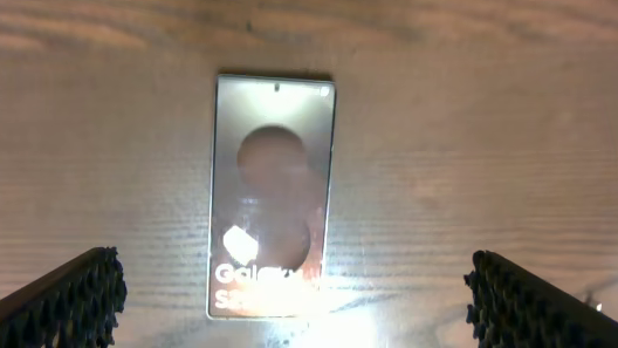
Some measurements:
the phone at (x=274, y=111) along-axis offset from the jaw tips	0.156 m.
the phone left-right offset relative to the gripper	0.019 m to the left.
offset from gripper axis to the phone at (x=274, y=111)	0.019 m to the left; 0.021 m down.
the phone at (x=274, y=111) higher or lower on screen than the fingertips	Higher.
